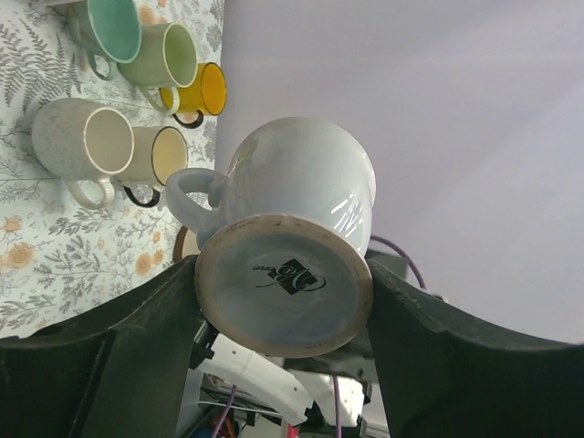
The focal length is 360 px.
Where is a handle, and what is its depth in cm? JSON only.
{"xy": [104, 182], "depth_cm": 42.6}
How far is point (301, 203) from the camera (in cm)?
13.3
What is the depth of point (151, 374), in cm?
9.0
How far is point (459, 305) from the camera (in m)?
0.732
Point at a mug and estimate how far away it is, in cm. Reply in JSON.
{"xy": [82, 137], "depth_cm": 37.8}
